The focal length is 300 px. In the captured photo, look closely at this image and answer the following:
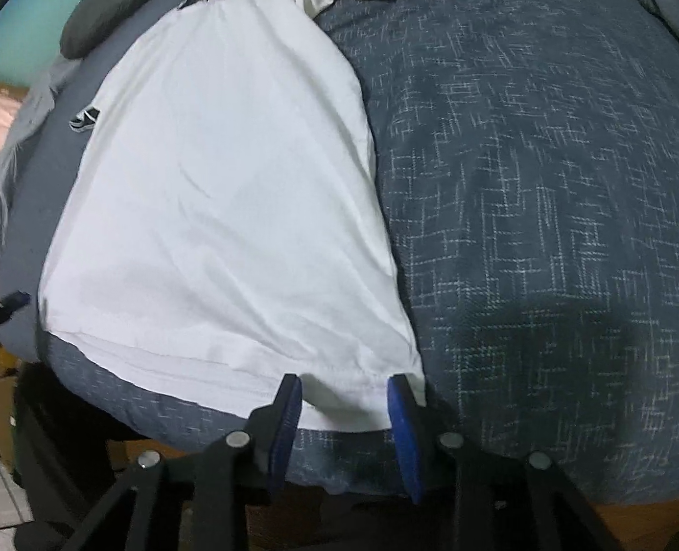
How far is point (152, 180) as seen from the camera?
21.5 cm

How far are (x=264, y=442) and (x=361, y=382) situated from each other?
2.22 inches

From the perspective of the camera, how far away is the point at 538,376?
95mm

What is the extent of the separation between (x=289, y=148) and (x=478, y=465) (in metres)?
0.176

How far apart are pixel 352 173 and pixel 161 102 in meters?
0.269

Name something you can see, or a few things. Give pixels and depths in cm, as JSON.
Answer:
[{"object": "shirt", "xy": [229, 191], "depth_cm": 17.6}, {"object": "bedspread", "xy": [542, 215], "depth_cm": 11.0}]

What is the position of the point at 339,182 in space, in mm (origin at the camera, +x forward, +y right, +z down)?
(147, 0, -47)

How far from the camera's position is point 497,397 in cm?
9.9

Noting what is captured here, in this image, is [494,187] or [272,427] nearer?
[272,427]

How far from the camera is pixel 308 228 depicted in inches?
5.84

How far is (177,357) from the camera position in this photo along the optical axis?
165 millimetres

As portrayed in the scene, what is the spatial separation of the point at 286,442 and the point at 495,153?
15.3cm

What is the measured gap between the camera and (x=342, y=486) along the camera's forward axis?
0.402ft

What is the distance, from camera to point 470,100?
0.451 ft

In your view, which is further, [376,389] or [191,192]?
[191,192]

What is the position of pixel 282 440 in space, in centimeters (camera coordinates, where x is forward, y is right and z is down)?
(8.3, -1.8, 5.1)

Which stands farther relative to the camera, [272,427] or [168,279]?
[168,279]

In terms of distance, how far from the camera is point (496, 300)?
0.357ft
